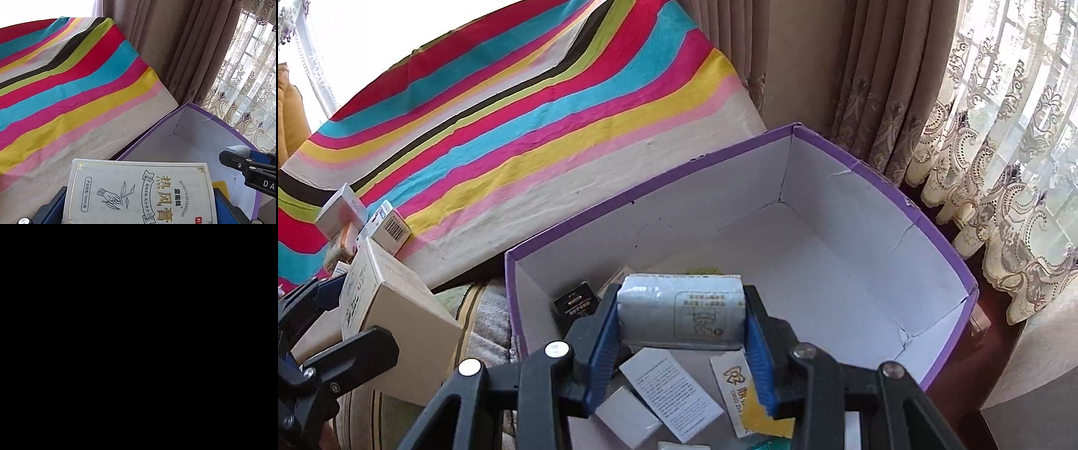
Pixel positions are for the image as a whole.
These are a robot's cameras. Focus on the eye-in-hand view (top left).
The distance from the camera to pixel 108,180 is 91 mm.
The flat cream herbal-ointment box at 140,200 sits 83 mm from the camera.
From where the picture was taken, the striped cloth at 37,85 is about 340 mm away.
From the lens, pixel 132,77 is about 435 mm away.
